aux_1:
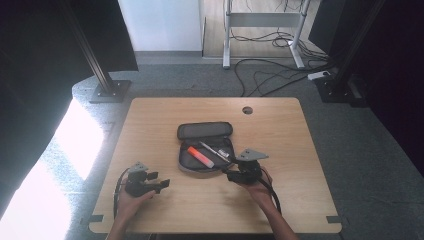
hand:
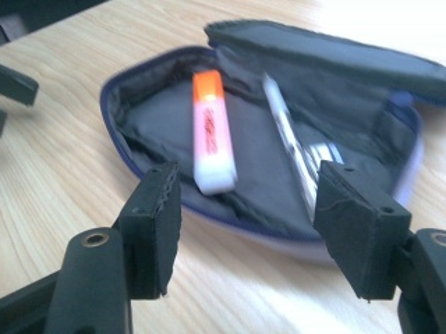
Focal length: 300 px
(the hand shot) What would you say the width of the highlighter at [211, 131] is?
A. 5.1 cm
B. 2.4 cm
B.
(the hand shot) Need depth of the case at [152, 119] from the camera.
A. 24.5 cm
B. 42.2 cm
A.
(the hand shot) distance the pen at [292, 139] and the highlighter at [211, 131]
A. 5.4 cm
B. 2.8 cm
A.
